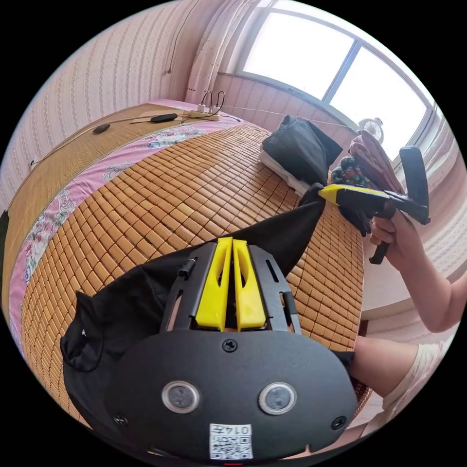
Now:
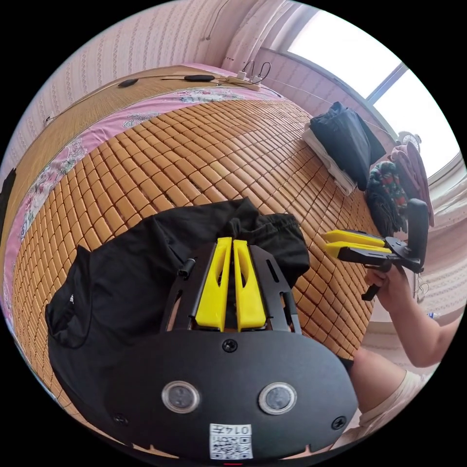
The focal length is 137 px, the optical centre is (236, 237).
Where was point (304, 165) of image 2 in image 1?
[262, 186]
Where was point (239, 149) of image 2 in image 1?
[200, 187]
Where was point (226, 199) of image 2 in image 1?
[193, 235]
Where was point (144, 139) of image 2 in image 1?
[122, 191]
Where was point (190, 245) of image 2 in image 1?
[169, 275]
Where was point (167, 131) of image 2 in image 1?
[140, 181]
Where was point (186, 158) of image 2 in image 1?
[157, 205]
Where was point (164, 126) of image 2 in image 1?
[137, 177]
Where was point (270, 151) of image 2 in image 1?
[229, 182]
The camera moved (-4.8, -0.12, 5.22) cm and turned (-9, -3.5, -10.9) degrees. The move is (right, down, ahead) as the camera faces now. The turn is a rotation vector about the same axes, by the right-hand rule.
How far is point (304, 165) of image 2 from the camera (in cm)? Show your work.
Match in image 1: (262, 186)
Lens distortion: too large to triangulate
Estimated depth ≈ 32.6 cm
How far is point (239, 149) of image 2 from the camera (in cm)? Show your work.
Match in image 1: (200, 187)
Lens distortion: too large to triangulate
Estimated depth ≈ 26.8 cm
